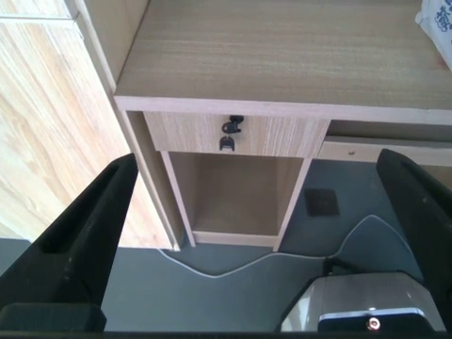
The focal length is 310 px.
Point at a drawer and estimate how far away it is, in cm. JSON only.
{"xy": [185, 132], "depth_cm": 50.5}
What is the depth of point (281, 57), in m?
0.473
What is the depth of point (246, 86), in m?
0.439
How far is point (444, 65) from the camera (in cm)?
46.8
